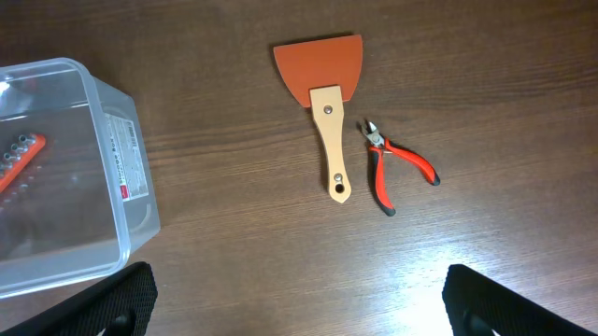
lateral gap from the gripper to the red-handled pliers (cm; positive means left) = -9.8
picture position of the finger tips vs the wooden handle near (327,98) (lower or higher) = lower
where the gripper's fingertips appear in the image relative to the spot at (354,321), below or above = above
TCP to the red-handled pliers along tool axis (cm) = 25.5
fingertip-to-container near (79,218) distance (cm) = 36.0
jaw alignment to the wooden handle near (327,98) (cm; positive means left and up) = -3.3, 0.1
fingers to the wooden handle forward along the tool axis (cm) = 26.6
